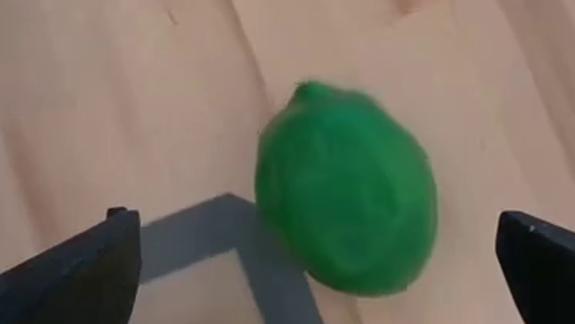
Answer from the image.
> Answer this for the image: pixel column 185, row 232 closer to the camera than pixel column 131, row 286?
Nope.
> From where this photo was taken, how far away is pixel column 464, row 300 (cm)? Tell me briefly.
Looks like 22.4 centimetres.
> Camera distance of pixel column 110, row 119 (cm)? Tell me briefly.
About 24.9 centimetres.
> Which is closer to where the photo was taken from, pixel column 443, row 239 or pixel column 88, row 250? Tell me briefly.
Closer: pixel column 88, row 250
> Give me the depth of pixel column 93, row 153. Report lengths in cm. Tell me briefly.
Maybe 25.0 centimetres.
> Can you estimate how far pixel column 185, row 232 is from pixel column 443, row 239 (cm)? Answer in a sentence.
That's roughly 12.0 centimetres.
